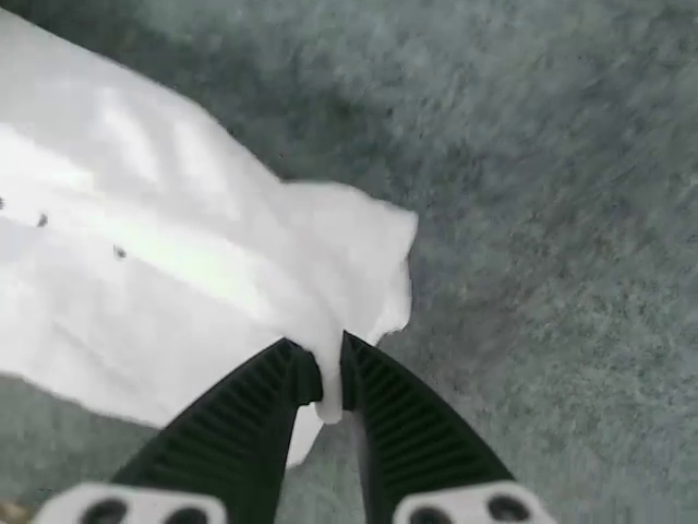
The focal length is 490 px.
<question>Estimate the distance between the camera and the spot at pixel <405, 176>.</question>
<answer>21.7 centimetres</answer>
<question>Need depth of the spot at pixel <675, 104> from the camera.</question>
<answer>22.0 centimetres</answer>
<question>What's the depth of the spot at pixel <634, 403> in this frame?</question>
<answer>26.9 centimetres</answer>
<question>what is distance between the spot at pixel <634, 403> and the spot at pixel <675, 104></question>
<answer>15.5 centimetres</answer>
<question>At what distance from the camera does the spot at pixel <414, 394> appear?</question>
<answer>10.5 centimetres</answer>
